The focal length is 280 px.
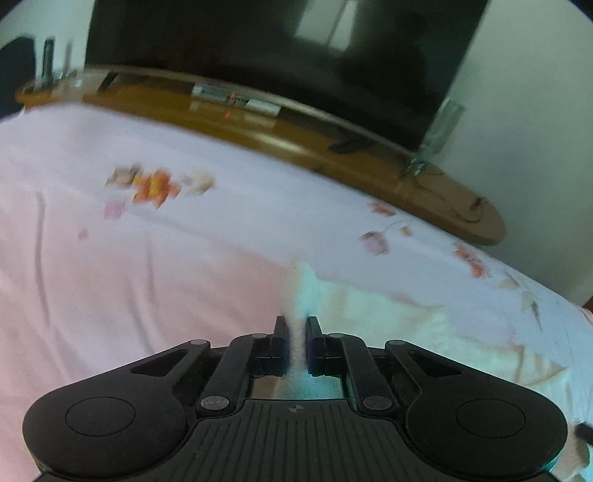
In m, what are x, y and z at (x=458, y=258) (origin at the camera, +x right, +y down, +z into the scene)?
(0.202, 0.002, 0.308)

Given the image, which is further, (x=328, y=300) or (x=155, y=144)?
(x=155, y=144)

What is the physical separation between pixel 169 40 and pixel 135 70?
0.531 feet

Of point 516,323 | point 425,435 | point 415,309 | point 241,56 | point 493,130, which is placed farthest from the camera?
point 493,130

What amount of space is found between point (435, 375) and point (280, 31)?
0.767m

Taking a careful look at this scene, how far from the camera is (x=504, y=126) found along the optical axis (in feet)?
2.405

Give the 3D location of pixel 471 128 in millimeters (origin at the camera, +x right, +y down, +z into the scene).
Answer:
(633, -468, 782)

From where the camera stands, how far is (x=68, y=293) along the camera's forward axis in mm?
121

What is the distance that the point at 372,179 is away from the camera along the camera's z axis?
1.981ft

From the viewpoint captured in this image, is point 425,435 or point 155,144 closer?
point 425,435

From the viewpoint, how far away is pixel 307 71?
596 mm

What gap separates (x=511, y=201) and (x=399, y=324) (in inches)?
44.19

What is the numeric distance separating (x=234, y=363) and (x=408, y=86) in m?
0.740

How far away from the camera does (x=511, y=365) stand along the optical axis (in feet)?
0.659

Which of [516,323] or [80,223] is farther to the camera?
[516,323]

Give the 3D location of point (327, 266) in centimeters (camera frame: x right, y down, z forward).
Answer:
(2.3, 0.7, 21.7)

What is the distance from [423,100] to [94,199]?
72.7 cm

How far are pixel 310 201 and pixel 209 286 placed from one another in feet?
0.491

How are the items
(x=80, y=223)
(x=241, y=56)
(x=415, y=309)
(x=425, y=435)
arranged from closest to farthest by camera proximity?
(x=425, y=435) < (x=80, y=223) < (x=415, y=309) < (x=241, y=56)

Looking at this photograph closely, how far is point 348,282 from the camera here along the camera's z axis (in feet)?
0.695

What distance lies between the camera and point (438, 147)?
2.572 ft

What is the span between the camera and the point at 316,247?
9.01 inches

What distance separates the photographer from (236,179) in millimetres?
261
